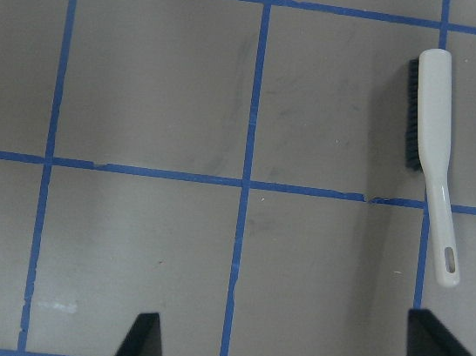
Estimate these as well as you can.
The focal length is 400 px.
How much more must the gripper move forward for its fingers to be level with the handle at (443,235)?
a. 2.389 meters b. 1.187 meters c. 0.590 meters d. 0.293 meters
d
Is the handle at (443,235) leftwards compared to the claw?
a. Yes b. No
b
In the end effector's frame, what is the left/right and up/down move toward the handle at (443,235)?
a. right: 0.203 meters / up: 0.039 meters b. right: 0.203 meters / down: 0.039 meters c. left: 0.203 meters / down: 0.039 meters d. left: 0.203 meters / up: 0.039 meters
b
